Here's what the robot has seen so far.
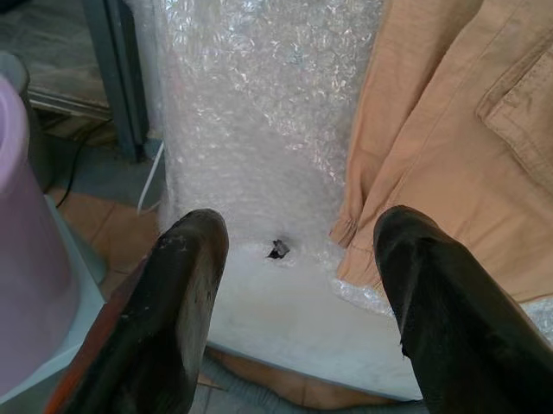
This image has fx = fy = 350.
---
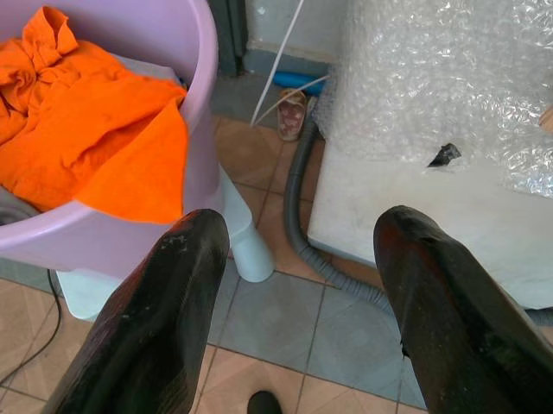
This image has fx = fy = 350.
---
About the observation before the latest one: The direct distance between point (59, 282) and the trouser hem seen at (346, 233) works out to 353 millimetres.
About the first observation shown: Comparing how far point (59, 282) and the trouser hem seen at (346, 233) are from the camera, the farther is point (59, 282).
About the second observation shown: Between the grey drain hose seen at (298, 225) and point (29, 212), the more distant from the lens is the grey drain hose seen at (298, 225).
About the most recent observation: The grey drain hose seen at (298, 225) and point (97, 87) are 577 millimetres apart.
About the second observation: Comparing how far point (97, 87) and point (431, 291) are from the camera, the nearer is point (431, 291).
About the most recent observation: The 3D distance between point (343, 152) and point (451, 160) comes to 125 millimetres.
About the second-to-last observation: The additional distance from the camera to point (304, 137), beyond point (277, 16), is 39 millimetres.
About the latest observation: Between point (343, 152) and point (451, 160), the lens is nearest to point (451, 160).
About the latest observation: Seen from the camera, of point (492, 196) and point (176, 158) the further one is point (492, 196).
